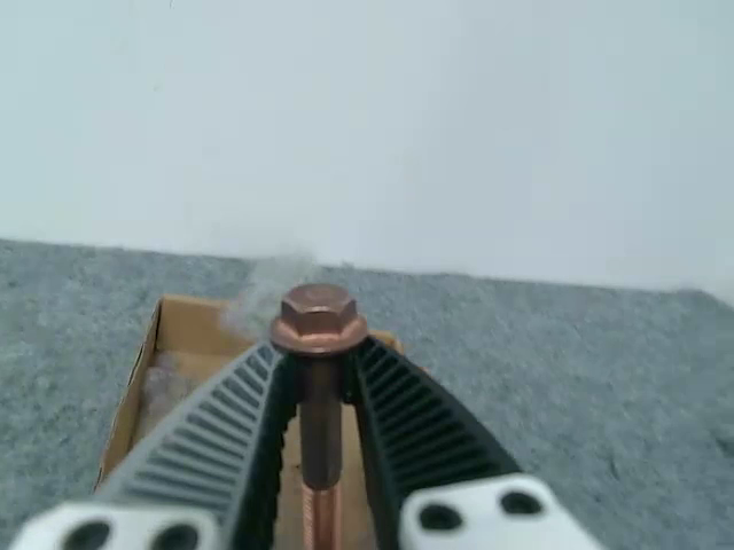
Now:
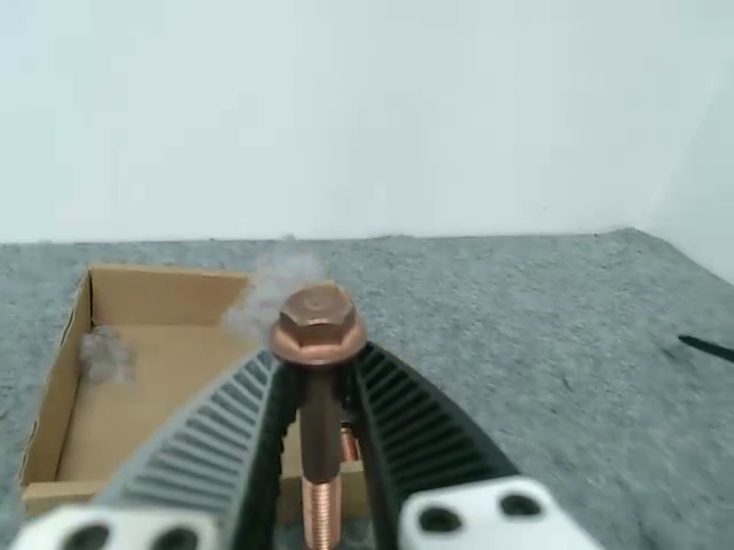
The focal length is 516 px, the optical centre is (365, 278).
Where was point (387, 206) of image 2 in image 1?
[448, 244]
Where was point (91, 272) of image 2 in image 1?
[161, 301]
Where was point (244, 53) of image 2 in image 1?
[331, 89]
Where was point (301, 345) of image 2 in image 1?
moved
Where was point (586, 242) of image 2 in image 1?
[649, 301]
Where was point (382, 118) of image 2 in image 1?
[457, 160]
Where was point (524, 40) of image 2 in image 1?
[618, 96]
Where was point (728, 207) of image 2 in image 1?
out of view
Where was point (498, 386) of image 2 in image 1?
[543, 464]
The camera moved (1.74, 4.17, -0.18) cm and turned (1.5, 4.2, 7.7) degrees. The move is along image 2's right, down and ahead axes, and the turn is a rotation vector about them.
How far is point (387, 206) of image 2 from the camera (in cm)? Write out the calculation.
Same point in image 1: (448, 244)
Lens distortion: small
Corrected for the turn = (448, 244) rotated by (-1.5, -4.2, -7.7) degrees = (405, 250)
Disparity in y = 250 - 206 = 44 px
Pixels from centre = 250 - 278 = -28 px
Depth = (focal length × move down - pixels from centre × move ahead) / disparity = (516 × 4.17 - (-28) × (-0.18)) / 44 = (2151.72 - 5.04) / 44 = 2146.68 / 44 = 48.8 cm
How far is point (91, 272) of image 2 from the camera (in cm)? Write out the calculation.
Same point in image 1: (161, 301)
Lens distortion: small
Corrected for the turn = (161, 301) rotated by (-1.5, -4.2, -7.7) degrees = (122, 346)
Disparity in y = 346 - 272 = 74 px
Pixels from centre = 346 - 278 = 68 px
Depth = (focal length × move down - pixels from centre × move ahead) / disparity = (516 × 4.17 - 68 × (-0.18)) / 74 = (2151.72 - (-12.24)) / 74 = 2163.96 / 74 = 29.2 cm
